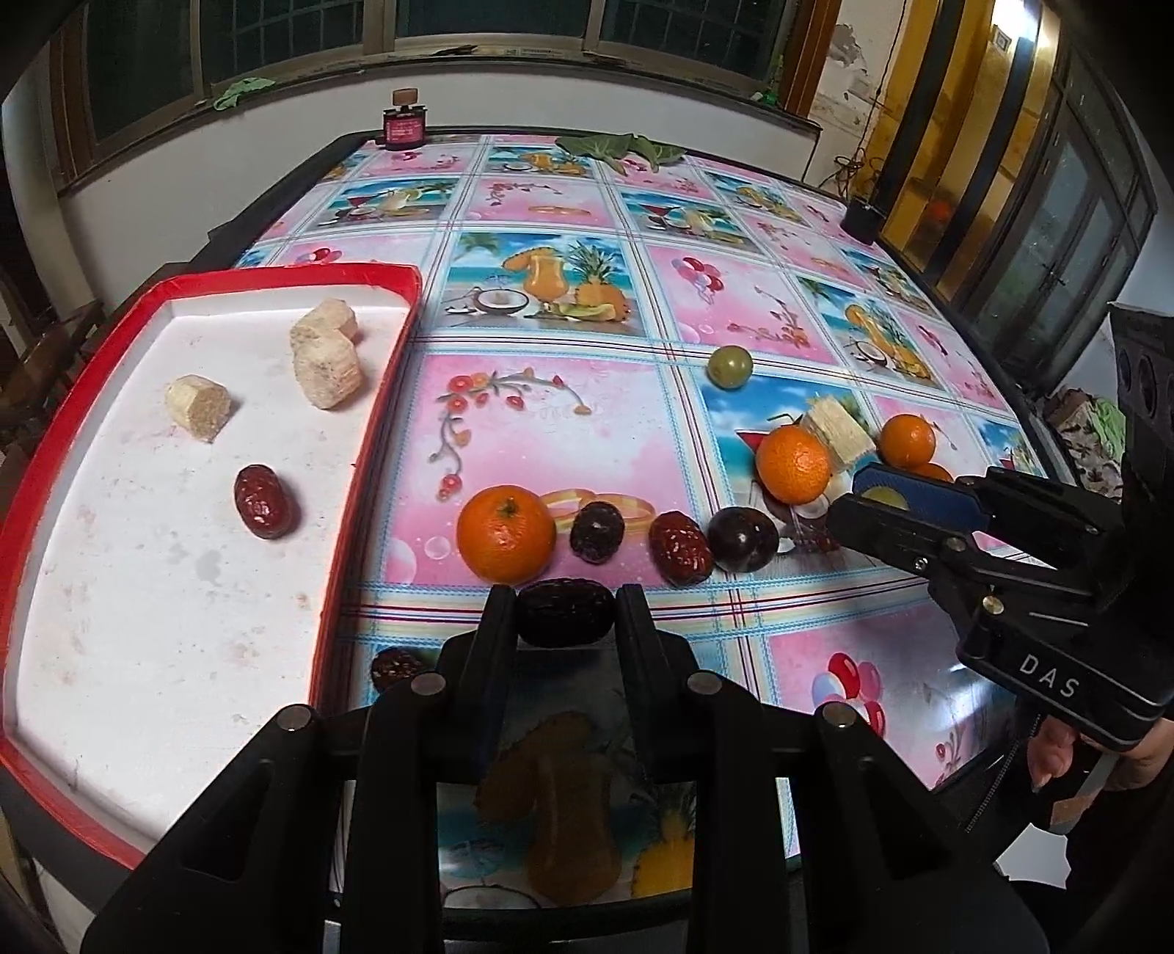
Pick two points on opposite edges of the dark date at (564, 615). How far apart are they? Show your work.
Actual size ~ 2.0 cm
Edges: (563, 578), (566, 649)
Apparent size = sqrt((566 - 563)**2 + (649 - 578)**2) = 71 px
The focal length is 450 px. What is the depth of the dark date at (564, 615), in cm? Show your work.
Distance = focal length * actual size / apparent size = 450 * 2.0 / 71 = 12.7 cm
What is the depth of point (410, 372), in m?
0.214
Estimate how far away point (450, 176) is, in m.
0.388
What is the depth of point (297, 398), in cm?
18.8
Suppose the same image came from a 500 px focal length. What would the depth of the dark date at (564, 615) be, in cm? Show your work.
Distance = focal length * actual size / apparent size = 500 * 2.0 / 71 = 14.1 cm
